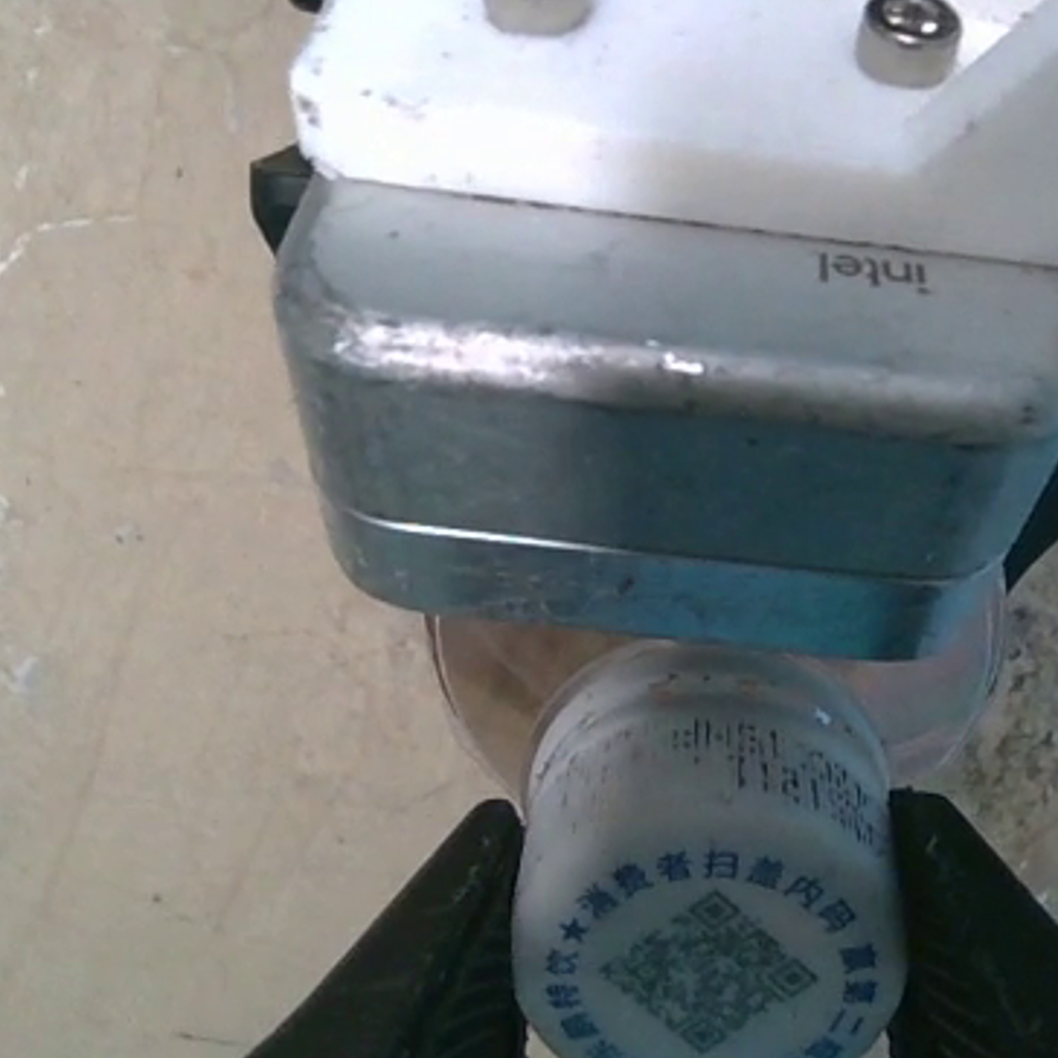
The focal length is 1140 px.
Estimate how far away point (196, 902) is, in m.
0.319
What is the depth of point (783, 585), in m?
0.064
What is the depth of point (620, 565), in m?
0.064
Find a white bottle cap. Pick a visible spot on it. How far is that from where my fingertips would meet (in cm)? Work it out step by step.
Where the fingertips would meet: pixel (712, 855), depth ≈ 9.6 cm
White bottle cap: pixel (710, 960), depth ≈ 8.2 cm
Ahead = object depth − fingertip depth = 8.2 − 9.6 = -1.4 cm
Right of the fingertips ≈ 0.0 cm
Down from the fingertips ≈ 0.3 cm
Distance = √(ahead² + right² + down²) = √((-1.4)² + 0.0² + 0.3²) = 1.4 cm
